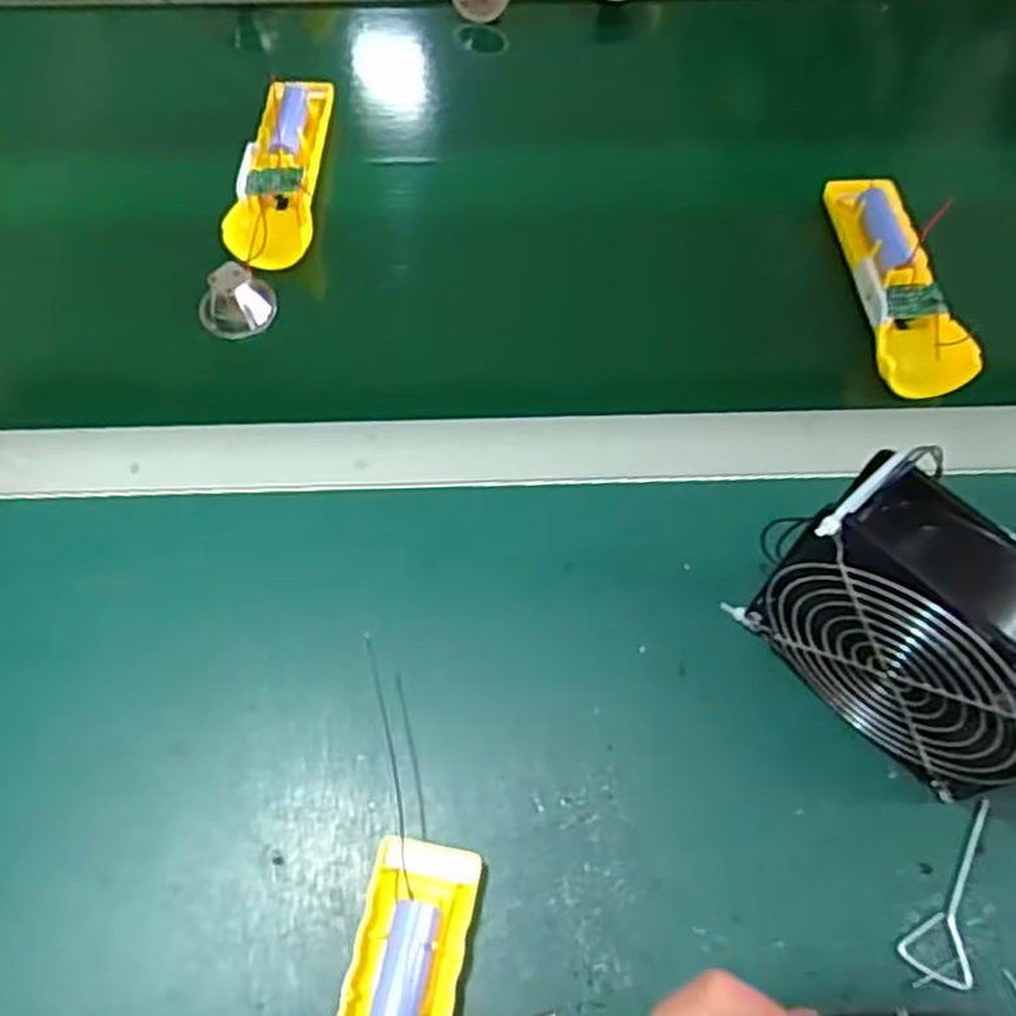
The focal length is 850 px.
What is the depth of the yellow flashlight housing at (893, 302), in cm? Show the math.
Edges: (835, 180), (946, 395)
Real size: about 14.5 cm
Size in pixels = sqrt((946 - 835)^2 + (395 - 180)^2) = 242 px
Distance = focal length * real size / size in pixels = 850 * 14.5 / 242 = 50.9 cm
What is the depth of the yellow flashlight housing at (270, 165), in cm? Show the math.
Edges: (290, 81), (260, 271)
Real size: about 12.4 cm
Size in pixels = sqrt((290 - 260)^2 + (271 - 81)^2) = 192 px
Distance = focal length * real size / size in pixels = 850 * 12.4 / 192 = 54.9 cm
